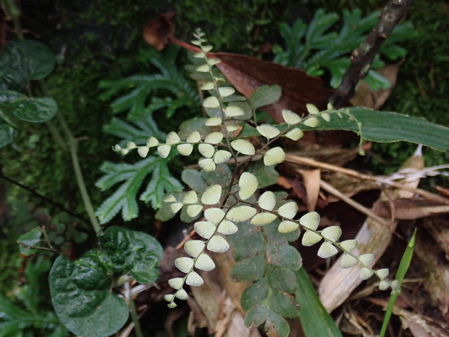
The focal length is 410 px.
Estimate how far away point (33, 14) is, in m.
0.285
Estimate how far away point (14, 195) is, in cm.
28.8
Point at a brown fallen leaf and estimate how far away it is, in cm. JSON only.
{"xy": [367, 245], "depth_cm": 23.6}
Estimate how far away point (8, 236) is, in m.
0.290
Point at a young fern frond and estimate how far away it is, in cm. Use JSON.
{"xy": [244, 184], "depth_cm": 18.1}
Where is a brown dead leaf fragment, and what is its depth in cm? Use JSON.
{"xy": [269, 75], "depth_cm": 25.9}
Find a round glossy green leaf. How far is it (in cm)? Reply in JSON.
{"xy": [132, 253], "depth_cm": 22.2}
